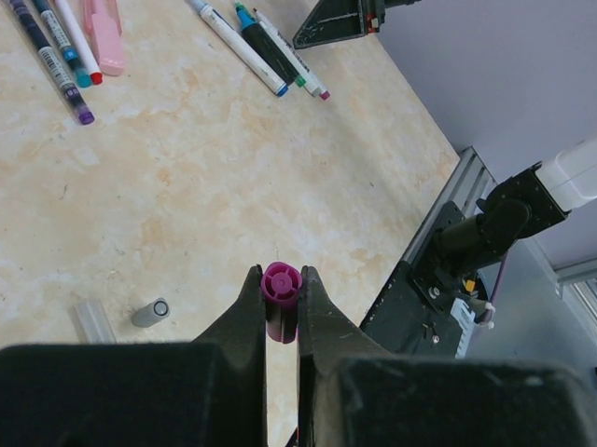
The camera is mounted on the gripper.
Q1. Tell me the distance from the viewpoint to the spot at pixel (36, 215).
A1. Its depth is about 23.7 cm.

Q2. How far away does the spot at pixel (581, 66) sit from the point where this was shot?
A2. It's roughly 61.8 cm from the lens.

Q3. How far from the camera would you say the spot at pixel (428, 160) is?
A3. It's 62.0 cm away.

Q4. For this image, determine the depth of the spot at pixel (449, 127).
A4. Approximately 75.4 cm.

